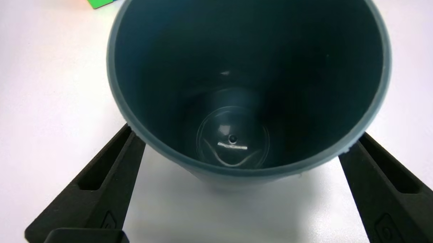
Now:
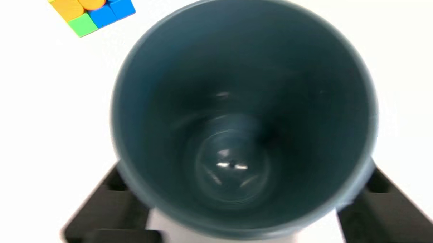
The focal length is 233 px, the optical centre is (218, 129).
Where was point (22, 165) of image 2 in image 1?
[35, 134]
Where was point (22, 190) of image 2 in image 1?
[35, 158]
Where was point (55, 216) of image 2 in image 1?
hidden
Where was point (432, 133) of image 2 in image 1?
out of view
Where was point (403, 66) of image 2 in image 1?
[427, 50]
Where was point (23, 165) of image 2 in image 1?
[37, 134]
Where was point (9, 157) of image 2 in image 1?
[23, 126]
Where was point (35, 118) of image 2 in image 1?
[49, 88]
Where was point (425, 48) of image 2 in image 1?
out of view
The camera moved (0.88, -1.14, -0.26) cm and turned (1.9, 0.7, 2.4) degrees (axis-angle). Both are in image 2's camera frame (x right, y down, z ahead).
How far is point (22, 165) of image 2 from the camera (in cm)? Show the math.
Match in image 1: (35, 134)
Lens distortion: small
Without the rotation = (35, 134) rotated by (-1.9, -0.7, -2.4) degrees = (31, 150)
Parallax in y = 150 − 165 = -15 px
Pixels from centre = 150 − 129 = 21 px
Depth = (focal length × move down − pixels from centre × move ahead) ÷ parallax = (233 × (-1.14) − 21 × (-0.26)) ÷ (-15) = (-265.62 − (-5.46)) ÷ (-15) = -260.16 ÷ (-15) = 17.3 cm
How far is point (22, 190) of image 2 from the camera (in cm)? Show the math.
Match in image 1: (35, 158)
Lens distortion: small
Without the rotation = (35, 158) rotated by (-1.9, -0.7, -2.4) degrees = (31, 174)
Parallax in y = 174 − 190 = -16 px
Pixels from centre = 174 − 129 = 45 px
Depth = (focal length × move down − pixels from centre × move ahead) ÷ parallax = (233 × (-1.14) − 45 × (-0.26)) ÷ (-16) = (-265.62 − (-11.7)) ÷ (-16) = -253.92 ÷ (-16) = 15.9 cm
